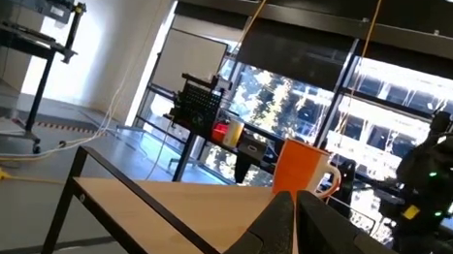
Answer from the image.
How far should the hand move laterally to line up with the mug at pixel (304, 165)? Tell me briefly.
2.4 in right, more or less.
How far past the fingertips, in the pointing direction, is the mug at pixel (304, 165)? Tell me briefly.
The mug at pixel (304, 165): 16.3 in.
